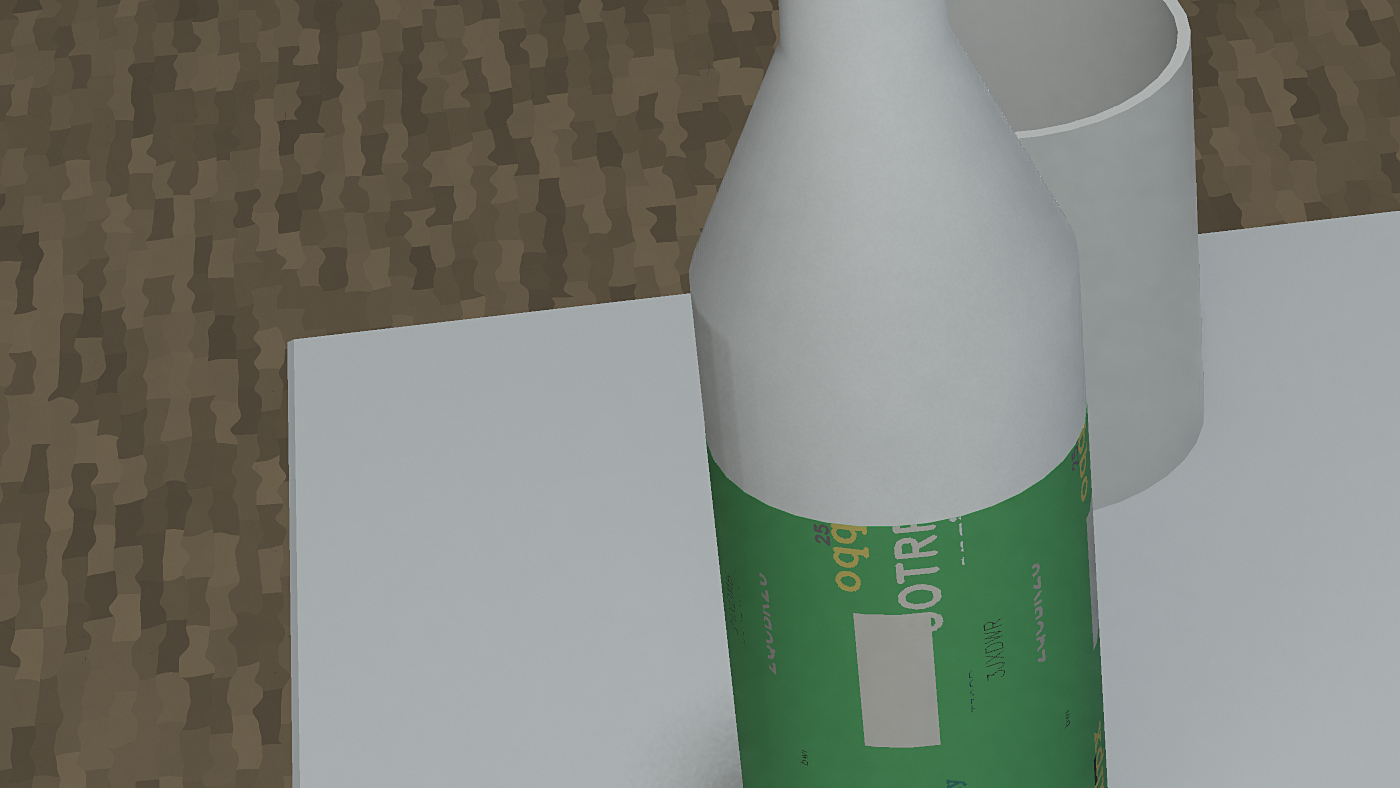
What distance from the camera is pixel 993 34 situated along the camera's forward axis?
3.992 feet

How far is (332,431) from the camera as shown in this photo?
1.25m

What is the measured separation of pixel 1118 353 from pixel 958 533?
0.24 m

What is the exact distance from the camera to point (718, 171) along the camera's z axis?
309.5 cm

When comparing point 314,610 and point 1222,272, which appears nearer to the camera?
point 314,610

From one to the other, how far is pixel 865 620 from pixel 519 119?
222.7 cm

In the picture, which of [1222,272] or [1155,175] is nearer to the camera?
[1155,175]

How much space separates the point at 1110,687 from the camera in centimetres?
113.9

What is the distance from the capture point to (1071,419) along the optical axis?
957 millimetres

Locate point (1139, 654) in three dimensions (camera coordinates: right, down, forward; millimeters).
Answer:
(103, 61, 1148)

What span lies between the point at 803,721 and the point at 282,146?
7.274 ft

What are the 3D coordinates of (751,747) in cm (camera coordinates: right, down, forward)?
(1.1, 7.2, 100.3)

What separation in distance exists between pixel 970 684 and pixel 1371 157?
2114 mm

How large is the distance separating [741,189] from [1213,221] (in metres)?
2.09

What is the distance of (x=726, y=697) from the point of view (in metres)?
1.15

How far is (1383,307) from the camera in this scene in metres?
1.26

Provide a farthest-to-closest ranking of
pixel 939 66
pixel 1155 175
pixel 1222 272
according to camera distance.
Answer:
pixel 1222 272
pixel 1155 175
pixel 939 66

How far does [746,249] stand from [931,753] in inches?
4.50

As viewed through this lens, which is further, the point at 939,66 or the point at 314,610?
the point at 314,610

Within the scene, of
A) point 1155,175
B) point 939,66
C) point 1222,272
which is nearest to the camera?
point 939,66

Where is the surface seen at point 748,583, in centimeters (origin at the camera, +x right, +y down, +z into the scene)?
(1.0, 3.8, 97.3)

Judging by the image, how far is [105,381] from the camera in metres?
2.96

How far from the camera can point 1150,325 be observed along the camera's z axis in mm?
1177
